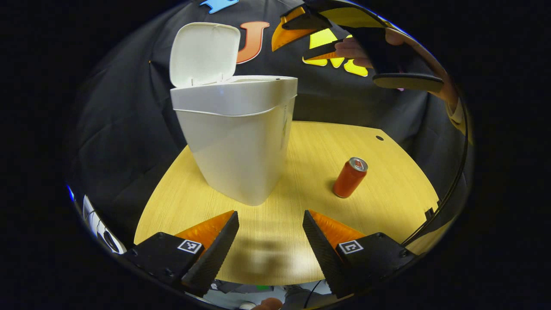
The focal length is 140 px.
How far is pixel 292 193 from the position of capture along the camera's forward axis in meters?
0.34

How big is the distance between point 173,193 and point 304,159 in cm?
41.8

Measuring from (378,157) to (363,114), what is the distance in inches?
11.66

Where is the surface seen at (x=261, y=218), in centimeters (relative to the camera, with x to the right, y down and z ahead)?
(-2.7, 15.0, 27.6)

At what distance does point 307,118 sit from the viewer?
0.62 m

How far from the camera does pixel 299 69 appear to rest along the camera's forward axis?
17.01 inches

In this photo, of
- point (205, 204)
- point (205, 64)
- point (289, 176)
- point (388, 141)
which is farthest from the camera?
point (388, 141)

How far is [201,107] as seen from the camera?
0.16 m

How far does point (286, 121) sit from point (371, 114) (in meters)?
0.64

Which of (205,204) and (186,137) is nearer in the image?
(186,137)

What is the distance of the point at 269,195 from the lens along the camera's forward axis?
0.33m

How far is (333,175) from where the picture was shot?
39.1 centimetres

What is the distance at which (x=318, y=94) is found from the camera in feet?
1.70

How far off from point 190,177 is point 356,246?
0.41 m

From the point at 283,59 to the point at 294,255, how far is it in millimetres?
687

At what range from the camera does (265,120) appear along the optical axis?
0.549 feet

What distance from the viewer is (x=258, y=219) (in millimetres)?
272

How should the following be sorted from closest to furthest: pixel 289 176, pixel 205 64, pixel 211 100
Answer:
pixel 211 100 → pixel 205 64 → pixel 289 176

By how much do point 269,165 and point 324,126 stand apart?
0.51 metres

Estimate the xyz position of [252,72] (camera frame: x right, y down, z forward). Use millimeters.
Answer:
(-85, -385, 436)

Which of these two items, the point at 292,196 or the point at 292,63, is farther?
the point at 292,63

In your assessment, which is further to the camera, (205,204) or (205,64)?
(205,204)

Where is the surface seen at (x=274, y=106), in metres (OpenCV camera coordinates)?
(0.001, -0.079, 0.170)
